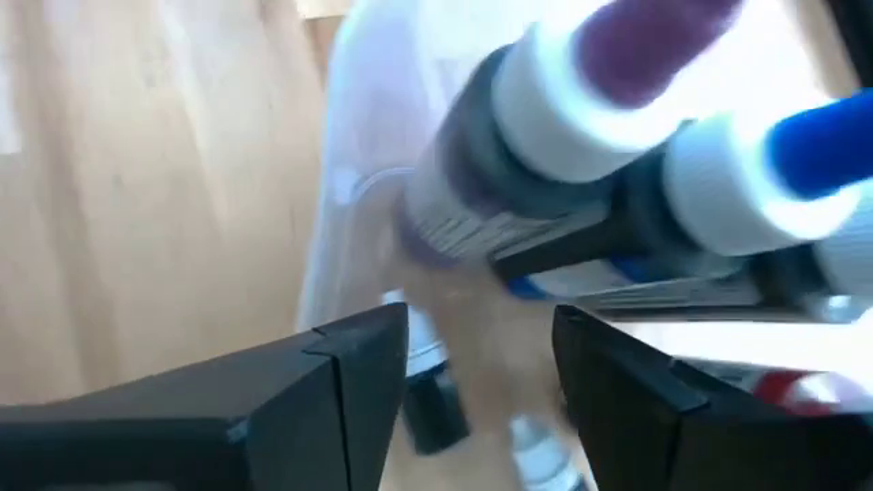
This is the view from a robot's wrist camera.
From the hand camera's perspective, the purple-tipped bottle at (573, 109) is offset from the gripper centerline by 5.2 centimetres up.
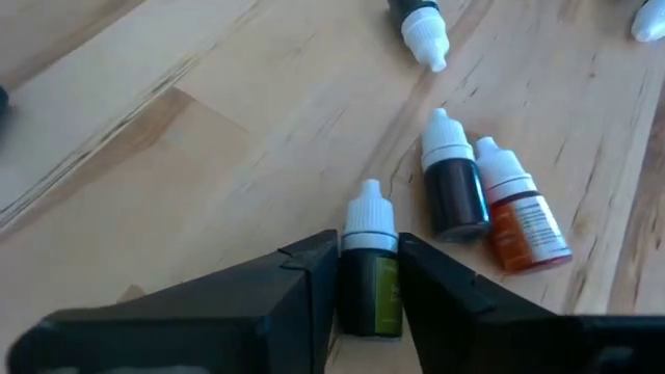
From the hand camera's perspective, the brown bottle at (456, 187) is offset from the gripper centerline by 2.0 centimetres up.
